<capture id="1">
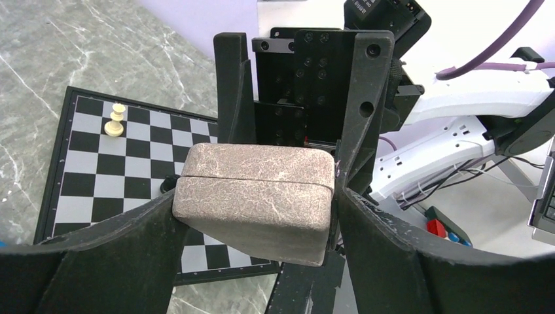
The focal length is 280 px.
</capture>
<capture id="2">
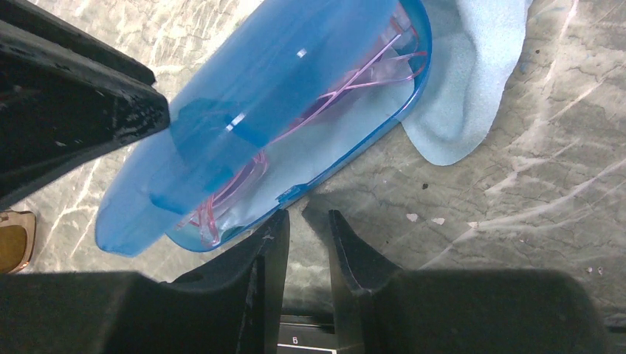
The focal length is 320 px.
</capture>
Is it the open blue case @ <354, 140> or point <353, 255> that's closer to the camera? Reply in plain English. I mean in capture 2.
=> In the comparison between the open blue case @ <354, 140> and point <353, 255>, the closer to the camera is point <353, 255>.
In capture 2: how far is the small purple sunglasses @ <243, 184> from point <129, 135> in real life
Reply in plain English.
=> The real-world distance between point <129, 135> and the small purple sunglasses @ <243, 184> is approximately 2.7 inches.
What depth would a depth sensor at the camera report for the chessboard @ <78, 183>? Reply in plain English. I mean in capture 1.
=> The distance from the camera to the chessboard @ <78, 183> is 14.3 inches.
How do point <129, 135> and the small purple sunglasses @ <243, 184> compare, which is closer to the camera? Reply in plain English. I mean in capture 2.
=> Of the two, point <129, 135> and the small purple sunglasses @ <243, 184>, the one nearest the camera is point <129, 135>.
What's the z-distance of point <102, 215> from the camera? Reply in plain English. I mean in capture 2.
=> The range from the camera to point <102, 215> is 5.1 inches.
